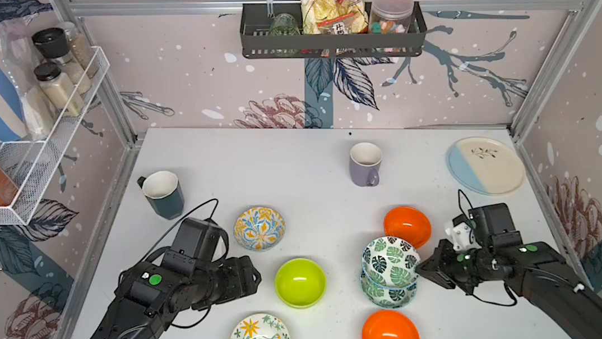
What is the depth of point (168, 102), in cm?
120.0
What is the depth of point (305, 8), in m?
0.859
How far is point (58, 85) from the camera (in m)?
0.771
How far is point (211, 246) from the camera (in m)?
0.615
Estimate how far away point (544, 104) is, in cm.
115.3
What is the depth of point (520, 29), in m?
1.051
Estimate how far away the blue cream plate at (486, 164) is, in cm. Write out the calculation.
Edges: (459, 138), (512, 191)
True size ≈ 20.9 cm
Size in the image = √((512 − 459)² + (191 − 138)²) = 75 px
Focal length ≈ 410 px
Depth = focal length × true size / size in the image = 410 × 20.9 / 75 = 114.3 cm
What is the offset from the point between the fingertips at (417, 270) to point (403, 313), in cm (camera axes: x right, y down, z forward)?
-2.2, 9.6, 2.3
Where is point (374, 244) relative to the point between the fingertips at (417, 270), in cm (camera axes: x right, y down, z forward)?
-8.0, -4.6, 4.4
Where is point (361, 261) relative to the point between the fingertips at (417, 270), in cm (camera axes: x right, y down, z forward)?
-11.1, -1.4, 1.8
